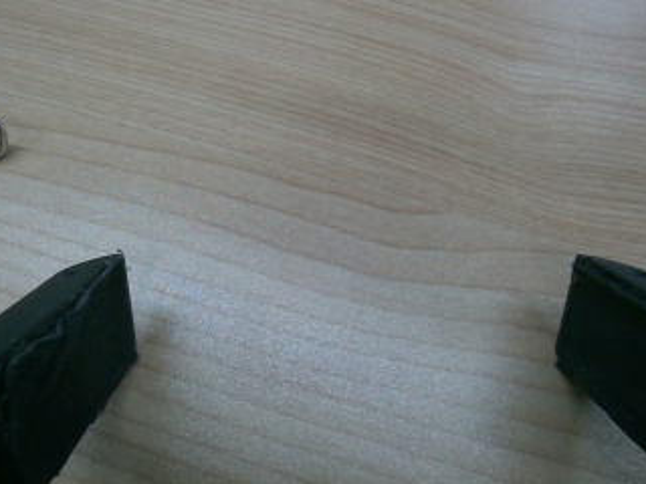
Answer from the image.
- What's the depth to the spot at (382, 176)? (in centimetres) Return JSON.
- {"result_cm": 11.9}
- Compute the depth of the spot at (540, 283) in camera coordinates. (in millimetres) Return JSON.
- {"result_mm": 108}
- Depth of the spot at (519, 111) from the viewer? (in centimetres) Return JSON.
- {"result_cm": 13.1}
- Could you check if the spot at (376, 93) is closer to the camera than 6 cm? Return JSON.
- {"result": false}
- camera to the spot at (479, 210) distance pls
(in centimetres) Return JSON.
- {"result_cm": 11.6}
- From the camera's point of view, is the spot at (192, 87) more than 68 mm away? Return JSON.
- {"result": true}
